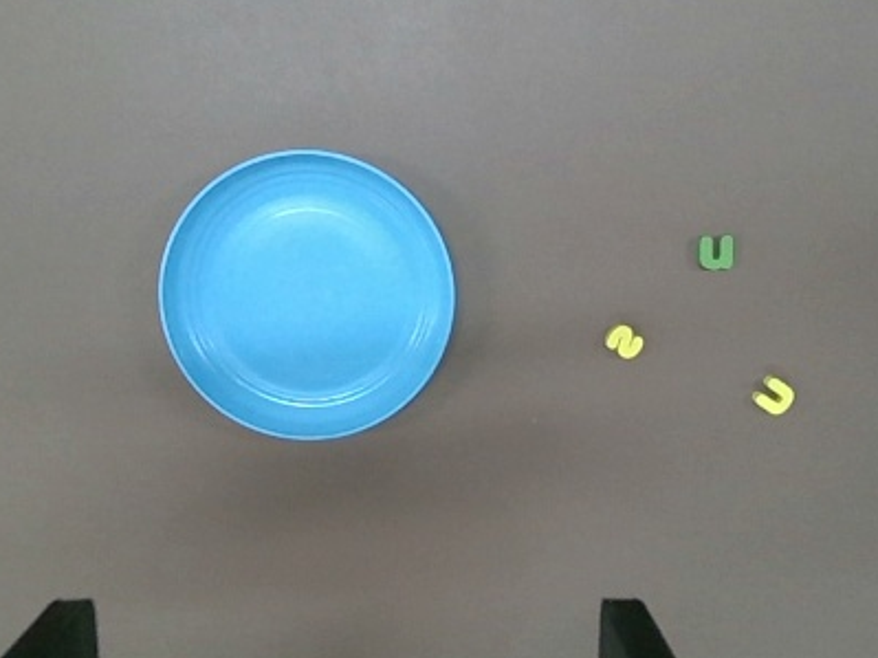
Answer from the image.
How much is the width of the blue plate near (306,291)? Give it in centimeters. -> 19.7cm
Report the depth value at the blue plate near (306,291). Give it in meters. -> 0.592m
